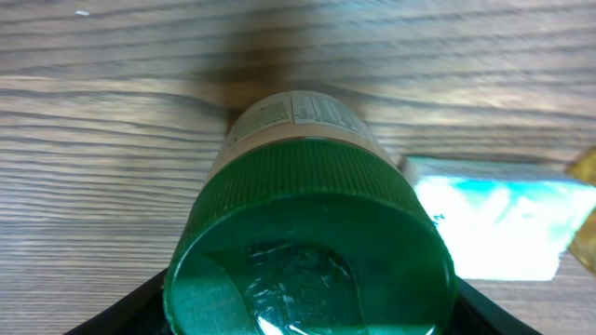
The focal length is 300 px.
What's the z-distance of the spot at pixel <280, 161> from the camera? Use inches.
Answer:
2.6 in.
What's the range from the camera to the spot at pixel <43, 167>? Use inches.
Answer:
5.7 in.
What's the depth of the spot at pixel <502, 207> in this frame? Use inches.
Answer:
4.9 in.
